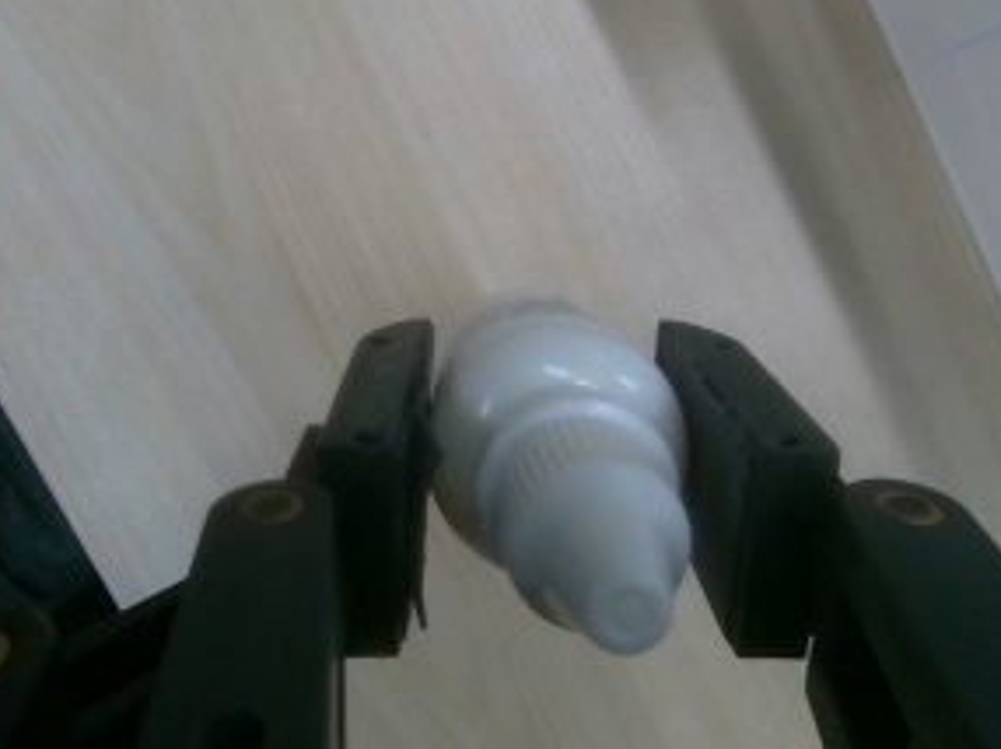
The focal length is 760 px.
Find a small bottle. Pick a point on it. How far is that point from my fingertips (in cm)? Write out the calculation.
Where the fingertips would meet: at (531, 372), depth ≈ 11.2 cm
Small bottle: at (558, 421), depth ≈ 7.7 cm
Forward = object depth − fingertip depth = 7.7 − 11.2 = -3.5 cm
Right of the fingertips ≈ 0.0 cm
Down from the fingertips ≈ 0.3 cm
Straight-line distance = √(forward² + right² + down²) = √((-3.5)² + 0.0² + 0.3²) = 3.5 cm
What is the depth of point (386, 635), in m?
0.075
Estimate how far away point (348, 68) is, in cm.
16.6
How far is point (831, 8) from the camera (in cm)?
16.9
